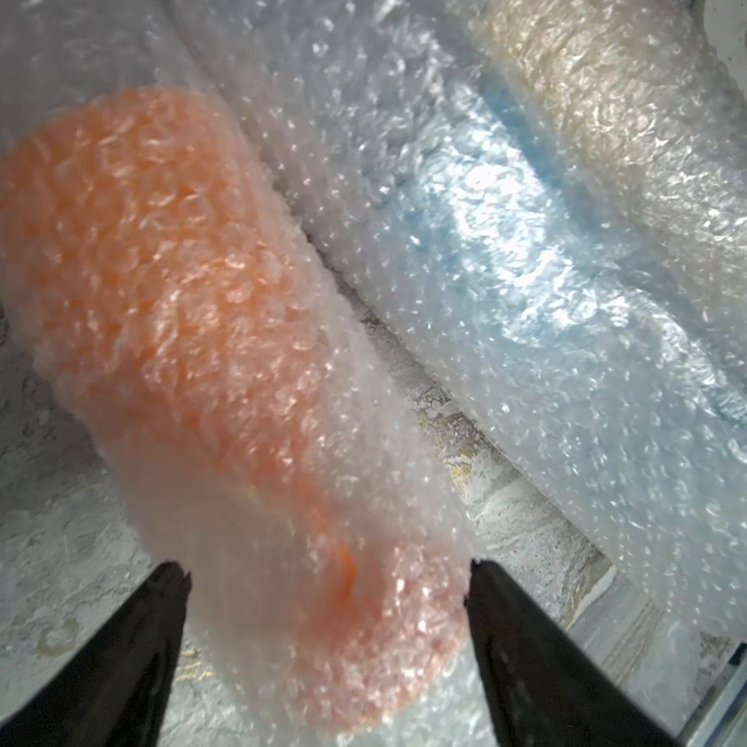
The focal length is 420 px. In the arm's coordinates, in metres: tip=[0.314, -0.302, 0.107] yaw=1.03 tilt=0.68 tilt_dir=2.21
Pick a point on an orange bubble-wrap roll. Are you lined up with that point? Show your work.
Orange bubble-wrap roll: pixel (157, 271)
Where the gripper would land if lowered vertically: (271, 510)
Error right in the image ≈ -0.042 m
Error up in the image ≈ 0.069 m
Image right, in the arm's axes = (cos(yaw), sin(yaw)) = (cos(1.03), sin(1.03)) = (0.515, 0.857)
Image up, in the arm's axes = (-sin(yaw), cos(yaw)) = (-0.857, 0.515)
Move = error right × image right + error up × image up = -0.042 × (0.515, 0.857) + 0.069 × (-0.857, 0.515) = (-0.081, 0.000) m
Goal = tip + move = (0.314, -0.302) + (-0.081, 0.000) = (0.233, -0.302) m
Distance to move = √((-0.081)² + 0.000²) = 0.081 m
Lined up (within 0.02 m)? 0.081 ≥ 0.02, so no
